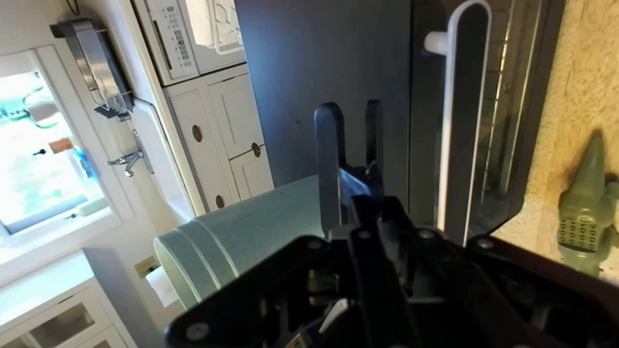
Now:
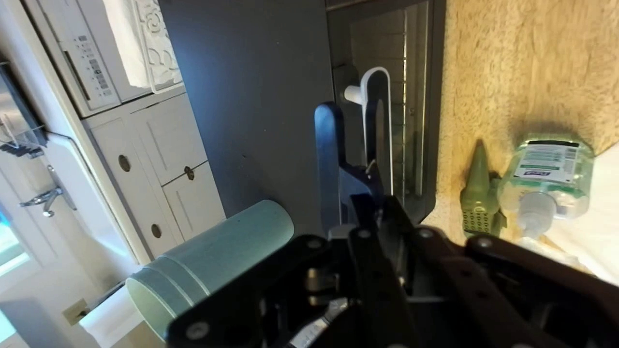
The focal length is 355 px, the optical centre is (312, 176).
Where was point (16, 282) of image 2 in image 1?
[99, 232]
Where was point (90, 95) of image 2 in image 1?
[172, 65]
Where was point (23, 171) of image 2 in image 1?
[113, 133]
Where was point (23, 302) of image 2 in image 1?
[103, 251]
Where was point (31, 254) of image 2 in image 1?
[113, 209]
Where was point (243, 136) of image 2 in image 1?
[298, 98]
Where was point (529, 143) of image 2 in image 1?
out of view
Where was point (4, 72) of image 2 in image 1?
[103, 39]
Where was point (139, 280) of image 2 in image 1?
[163, 242]
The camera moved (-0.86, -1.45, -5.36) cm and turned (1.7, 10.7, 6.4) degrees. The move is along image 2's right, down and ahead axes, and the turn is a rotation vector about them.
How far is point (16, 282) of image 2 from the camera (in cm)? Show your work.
In image 1: (99, 232)
Lens distortion: small
Without the rotation = (99, 232) rotated by (-1.7, -10.7, -6.4) degrees = (4, 283)
Shift in x = 4 - 16 = -12 px
Pixels from centre = 4 - 312 = -308 px
Depth = (focal length * move right - pixels from centre * move ahead) / shift = (355 * (-0.86) - (-308) * (-5.36)) / (-12) = (-305.3 - 1650.88) / (-12) = -1956.18 / (-12) = 163.0 cm
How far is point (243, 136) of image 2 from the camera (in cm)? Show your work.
In image 1: (298, 98)
Lens distortion: small
Without the rotation = (298, 98) rotated by (-1.7, -10.7, -6.4) degrees = (222, 113)
Shift in y = 113 - 136 = -23 px
Pixels from centre = 113 - 176 = -63 px
Depth = (focal length * move down - pixels from centre * move ahead) / shift = (355 * (-1.45) - (-63) * (-5.36)) / (-23) = (-514.75 - 337.68) / (-23) = -852.43 / (-23) = 37.1 cm
